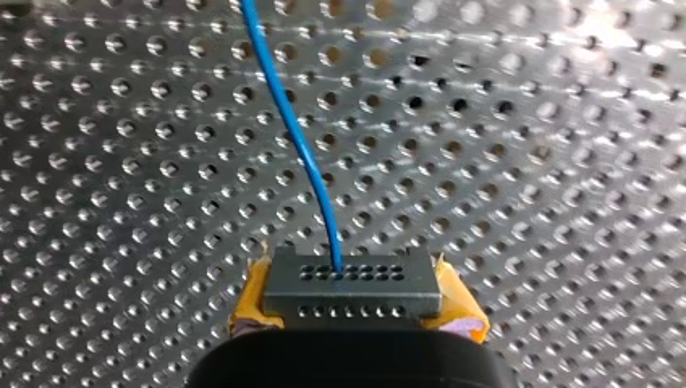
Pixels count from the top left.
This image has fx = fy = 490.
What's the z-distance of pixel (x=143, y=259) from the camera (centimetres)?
27.3 centimetres
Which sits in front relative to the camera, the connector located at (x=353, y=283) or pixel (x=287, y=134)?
the connector located at (x=353, y=283)
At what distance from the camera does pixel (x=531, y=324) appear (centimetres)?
26.4 centimetres
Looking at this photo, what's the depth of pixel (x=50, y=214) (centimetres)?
26.9 centimetres
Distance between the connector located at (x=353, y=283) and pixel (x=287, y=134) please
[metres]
0.137 metres
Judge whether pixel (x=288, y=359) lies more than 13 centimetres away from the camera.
no
